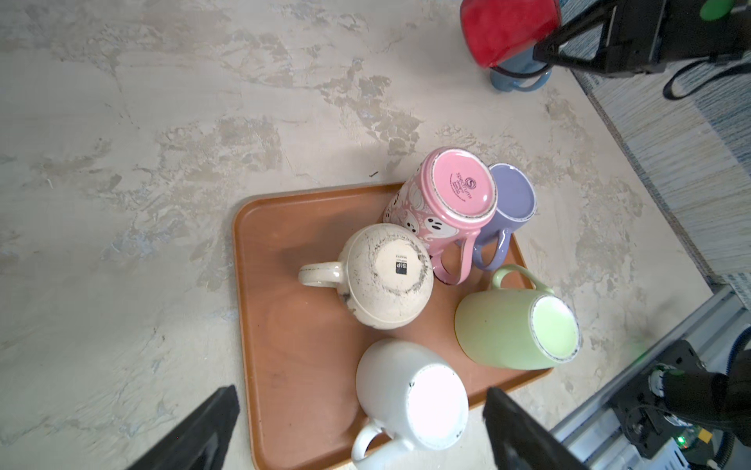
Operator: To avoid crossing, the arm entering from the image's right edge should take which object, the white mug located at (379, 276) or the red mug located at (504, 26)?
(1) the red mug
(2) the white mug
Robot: 1
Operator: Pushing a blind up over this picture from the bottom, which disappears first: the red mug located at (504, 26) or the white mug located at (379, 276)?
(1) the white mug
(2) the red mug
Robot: 1
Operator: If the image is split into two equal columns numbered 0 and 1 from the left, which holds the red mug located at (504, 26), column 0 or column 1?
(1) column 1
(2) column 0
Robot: 1
